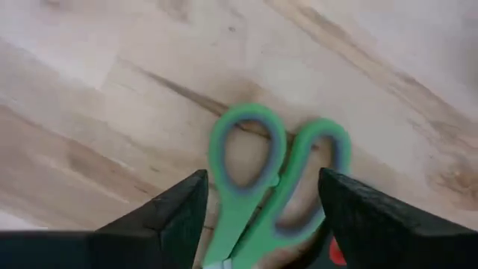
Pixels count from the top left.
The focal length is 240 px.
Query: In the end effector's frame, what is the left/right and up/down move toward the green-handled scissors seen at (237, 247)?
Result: left by 0.5 inches, down by 2.0 inches
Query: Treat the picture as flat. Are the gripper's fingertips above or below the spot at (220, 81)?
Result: below
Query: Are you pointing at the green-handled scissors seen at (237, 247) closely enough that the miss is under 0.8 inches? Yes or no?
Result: no
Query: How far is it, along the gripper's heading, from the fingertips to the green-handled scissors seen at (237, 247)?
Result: 0.3 inches
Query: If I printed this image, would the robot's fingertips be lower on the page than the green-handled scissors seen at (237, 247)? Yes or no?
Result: no
